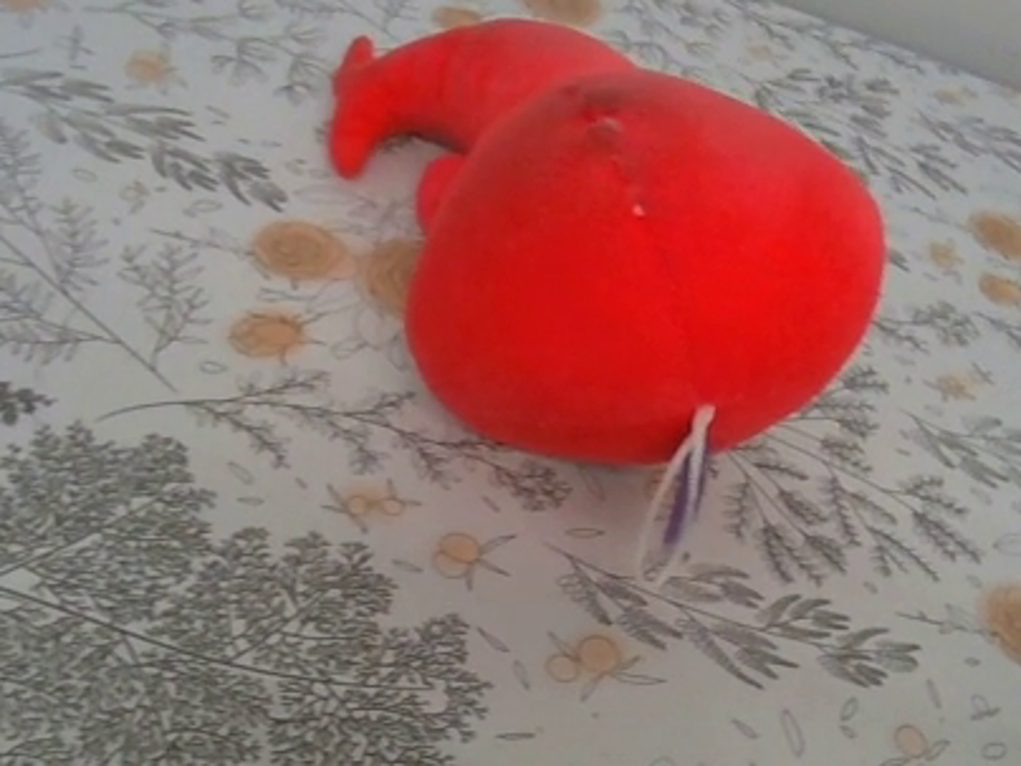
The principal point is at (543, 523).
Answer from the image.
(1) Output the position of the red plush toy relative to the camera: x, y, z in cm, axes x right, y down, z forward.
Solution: (2.3, -5.6, 22.7)
